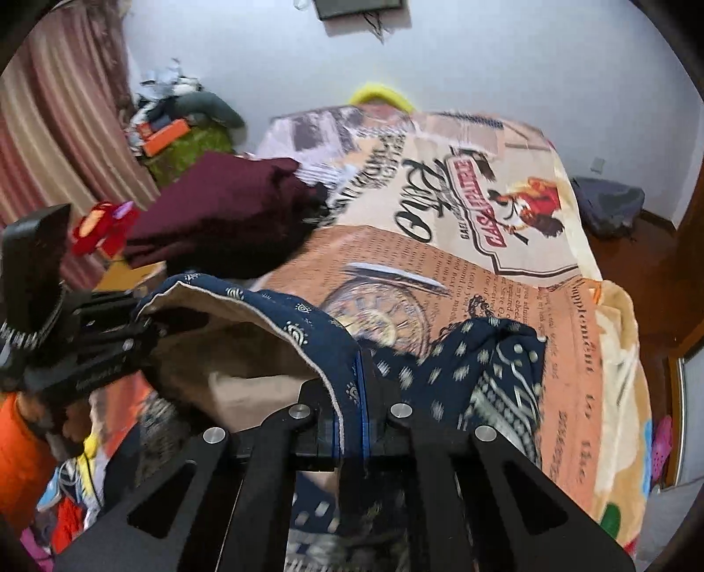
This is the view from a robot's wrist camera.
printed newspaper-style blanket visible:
True.
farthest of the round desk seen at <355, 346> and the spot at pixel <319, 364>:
Not in view.
